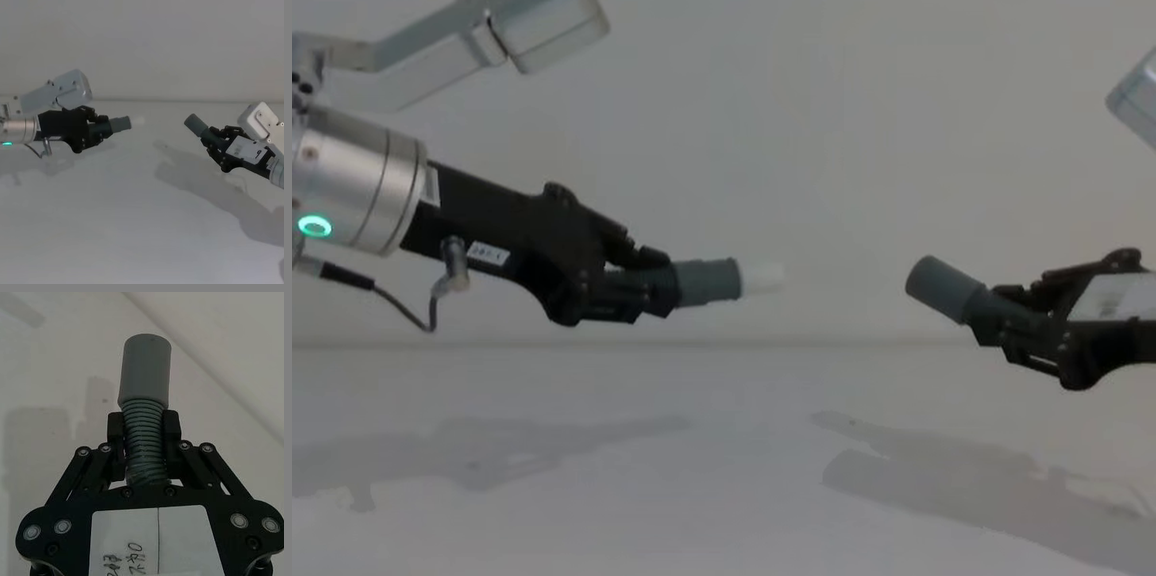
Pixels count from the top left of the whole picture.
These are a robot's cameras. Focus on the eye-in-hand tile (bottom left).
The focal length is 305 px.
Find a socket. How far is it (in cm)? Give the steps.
Position in the image: (147, 369)
Opposite edges: (121, 369), (170, 372)
Span in the image = √((170 − 121)² + (372 − 369)²) = 49 px
True span ≈ 2.9 cm
Depth = focal length × true span ÷ span in the image = 305 × 2.9 ÷ 49 = 18.1 cm
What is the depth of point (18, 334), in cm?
27.8
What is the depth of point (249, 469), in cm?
27.6
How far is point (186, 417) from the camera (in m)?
0.287
